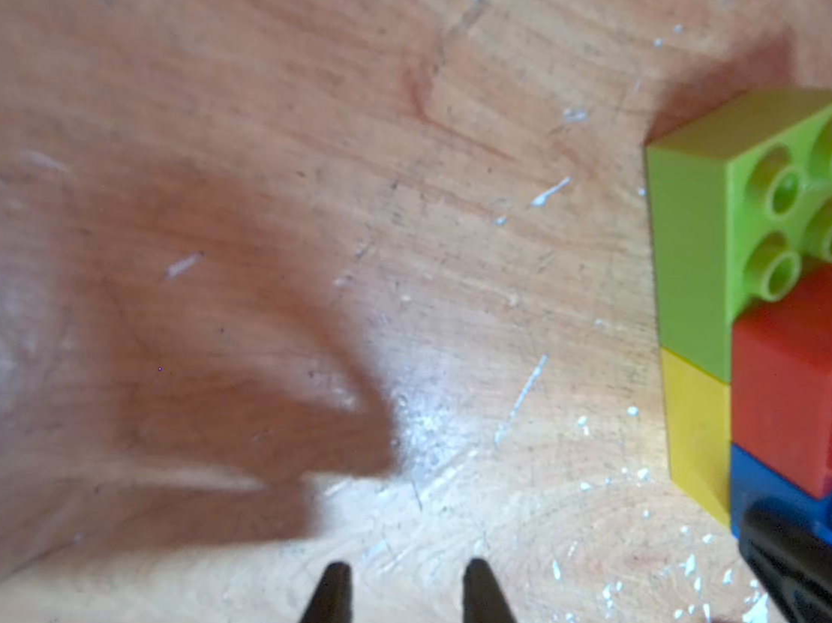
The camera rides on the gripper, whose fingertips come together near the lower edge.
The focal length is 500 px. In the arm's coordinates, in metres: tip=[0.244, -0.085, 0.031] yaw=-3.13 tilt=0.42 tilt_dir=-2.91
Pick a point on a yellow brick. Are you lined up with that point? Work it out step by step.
Yellow brick: at (695, 396)
Where the gripper would land: (373, 521)
Gap right in the picture ≈ 0.081 m
Gap up in the picture ≈ 0.016 m
Picture right, in the arm's axes = (cos(yaw), sin(yaw)) = (cos(-3.13), sin(-3.13)) = (-1.000, -0.012)
Picture up, in the arm's axes = (-sin(yaw), cos(yaw)) = (0.012, -1.000)
Move = gap right × picture right + gap up × picture up = 0.081 × (-1.000, -0.012) + 0.016 × (0.012, -1.000) = (-0.081, -0.017) m
New position = tip + move = (0.244, -0.085) + (-0.081, -0.017) = (0.163, -0.102) m
Length of the move = √((-0.081)² + (-0.017)²) = 0.083 m
Lined up (within 0.02 m)? 0.083 ≥ 0.02, so no
